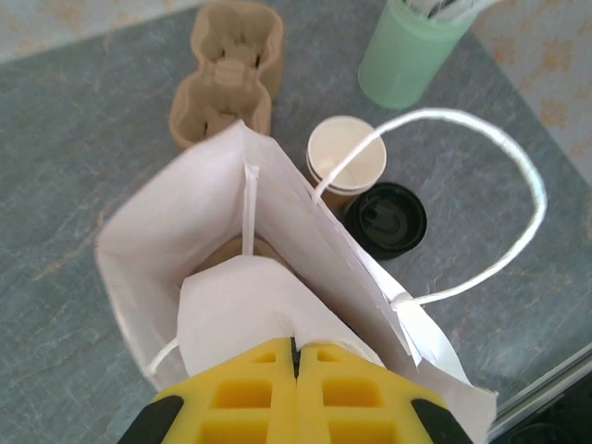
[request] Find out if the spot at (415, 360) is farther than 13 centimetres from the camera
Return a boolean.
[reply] True
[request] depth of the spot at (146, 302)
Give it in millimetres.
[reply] About 222 millimetres.
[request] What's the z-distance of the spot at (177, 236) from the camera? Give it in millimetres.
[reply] It's roughly 249 millimetres from the lens.
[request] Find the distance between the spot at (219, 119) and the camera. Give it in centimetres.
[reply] It's 43.7 centimetres away.
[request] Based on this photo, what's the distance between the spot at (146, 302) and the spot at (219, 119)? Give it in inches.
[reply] It's about 10.9 inches.
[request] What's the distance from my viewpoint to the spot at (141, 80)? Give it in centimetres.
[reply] The camera is 52.0 centimetres from the spot at (141, 80).
